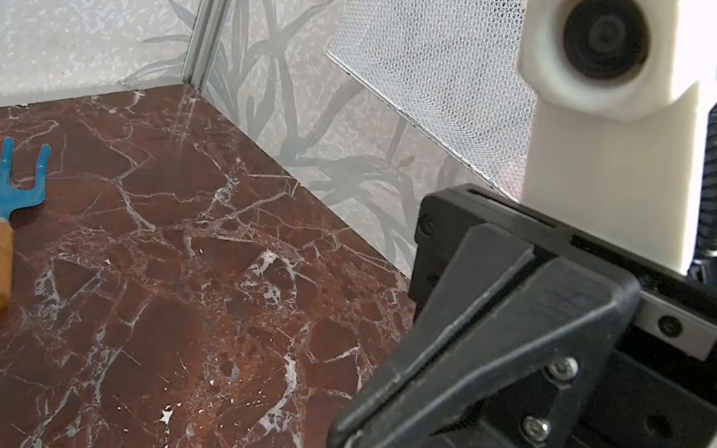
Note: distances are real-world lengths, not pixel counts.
spatial distance pixel 43,396 to pixel 336,330	30.3 cm
spatial distance pixel 94,378 to pixel 415,349	35.3 cm
nearer item, pixel 710,310 vs pixel 43,396	pixel 710,310
nearer the camera, pixel 62,390 or pixel 336,330	pixel 62,390
estimated 3D distance, pixel 710,310 to pixel 281,9	73.4 cm
camera proximity pixel 415,349 vs pixel 281,9	pixel 415,349
pixel 94,378 range from camera	36.6 cm
